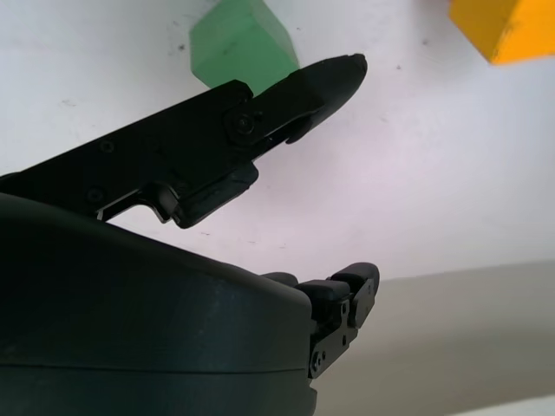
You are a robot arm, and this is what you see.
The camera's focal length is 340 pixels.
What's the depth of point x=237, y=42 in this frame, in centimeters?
19.3 centimeters

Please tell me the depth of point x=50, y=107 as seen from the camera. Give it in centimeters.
26.3 centimeters

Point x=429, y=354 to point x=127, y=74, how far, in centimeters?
99.9 centimeters

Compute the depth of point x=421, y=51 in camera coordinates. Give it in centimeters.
27.1 centimeters

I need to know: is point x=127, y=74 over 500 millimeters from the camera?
nope

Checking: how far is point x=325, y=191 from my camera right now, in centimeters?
41.7 centimeters

